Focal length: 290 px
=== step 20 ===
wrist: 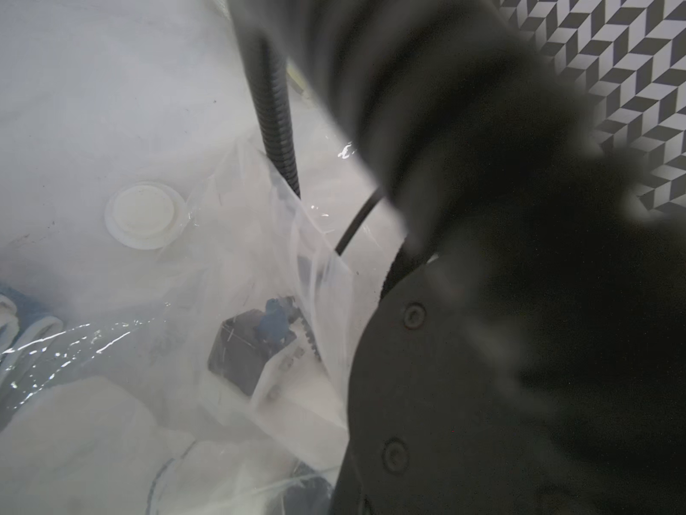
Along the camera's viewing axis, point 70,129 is 23.3 centimeters out.
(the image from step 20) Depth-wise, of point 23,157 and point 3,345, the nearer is point 3,345.
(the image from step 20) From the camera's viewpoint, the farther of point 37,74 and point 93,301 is point 37,74.
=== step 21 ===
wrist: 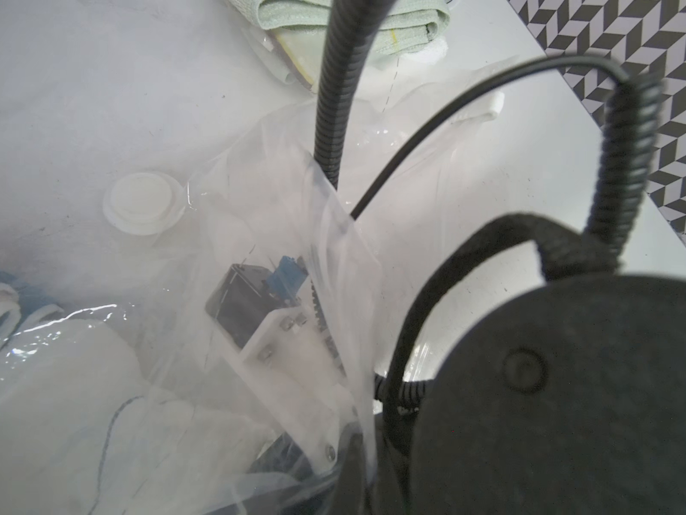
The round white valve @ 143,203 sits 23.0 centimeters from the camera.
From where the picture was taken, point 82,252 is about 21.0 centimeters away.
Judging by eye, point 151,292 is 21.4 centimeters from the camera.
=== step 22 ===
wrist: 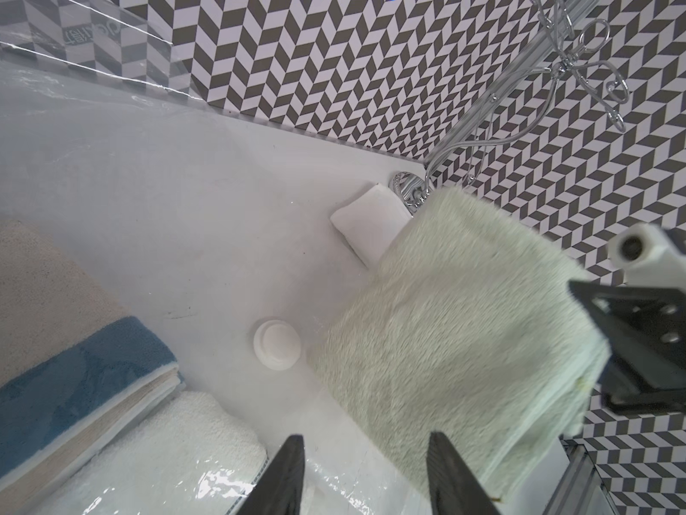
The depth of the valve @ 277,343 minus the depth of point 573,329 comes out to 15.4 centimeters.
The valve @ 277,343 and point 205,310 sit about 8.8 centimeters from each other.
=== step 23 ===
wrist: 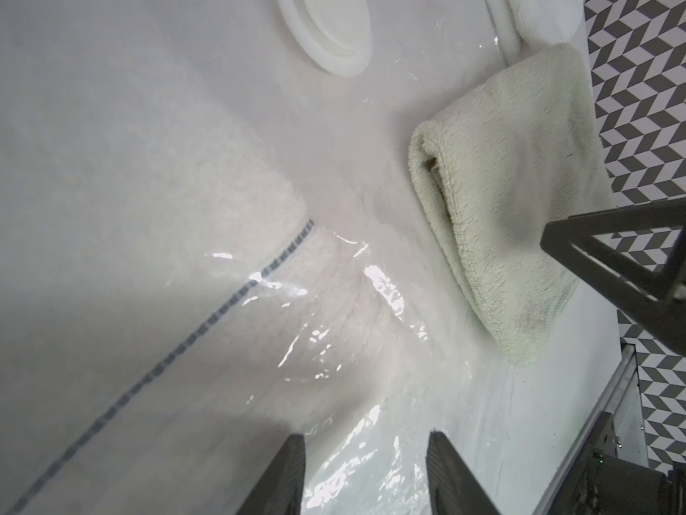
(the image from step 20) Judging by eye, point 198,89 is 27.2 centimeters from the camera.
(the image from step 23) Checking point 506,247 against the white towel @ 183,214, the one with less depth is the white towel @ 183,214.
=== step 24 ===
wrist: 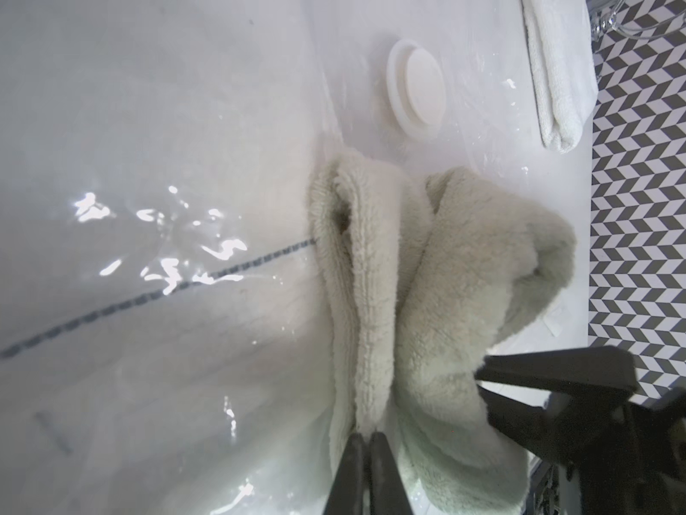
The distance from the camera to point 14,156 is 6.8 centimeters.
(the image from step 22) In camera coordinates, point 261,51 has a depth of 43.6 centimeters.
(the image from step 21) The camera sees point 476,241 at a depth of 7.7 centimeters.
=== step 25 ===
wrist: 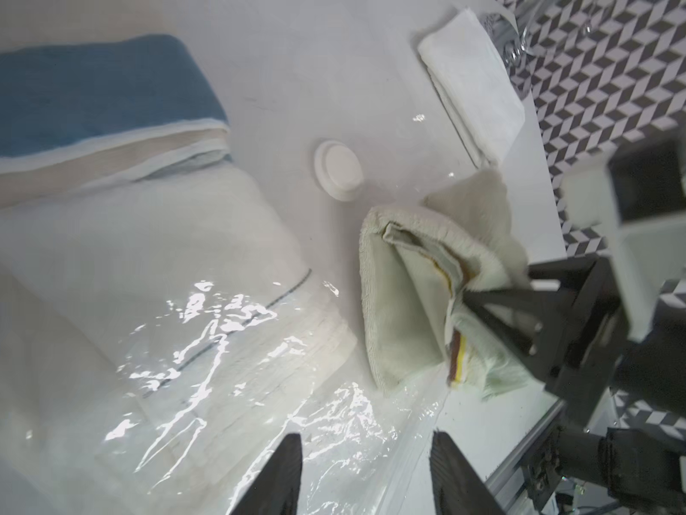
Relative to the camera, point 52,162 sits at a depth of 12.9 centimeters.
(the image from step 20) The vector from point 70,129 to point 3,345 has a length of 15.9 centimeters.
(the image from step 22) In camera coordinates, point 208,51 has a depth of 40.6 centimeters.
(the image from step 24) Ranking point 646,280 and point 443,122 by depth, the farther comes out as point 646,280.
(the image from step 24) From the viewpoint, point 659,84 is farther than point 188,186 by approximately 42.3 centimeters.
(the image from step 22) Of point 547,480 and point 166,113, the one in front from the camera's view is point 166,113.
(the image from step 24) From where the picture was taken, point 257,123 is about 10.0 centimeters away.
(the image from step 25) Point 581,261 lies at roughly 20.7 centimeters from the camera.
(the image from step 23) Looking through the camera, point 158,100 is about 7.8 centimeters away.
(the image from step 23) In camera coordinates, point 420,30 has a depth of 19.3 centimeters.
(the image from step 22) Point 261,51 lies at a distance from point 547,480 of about 80.1 centimeters.
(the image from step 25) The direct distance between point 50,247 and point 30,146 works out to 4.3 centimeters.
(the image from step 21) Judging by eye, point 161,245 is 22.5 centimeters from the camera.
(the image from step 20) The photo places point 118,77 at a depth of 25.6 centimeters.
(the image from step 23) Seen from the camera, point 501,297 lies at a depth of 18.9 centimeters.
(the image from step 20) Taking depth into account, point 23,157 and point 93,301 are 12.1 centimeters apart.
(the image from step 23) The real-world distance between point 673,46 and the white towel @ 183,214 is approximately 63.2 centimeters.
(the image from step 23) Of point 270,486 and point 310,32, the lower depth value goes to point 270,486.
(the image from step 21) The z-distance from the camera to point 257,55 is 29.2 centimeters.
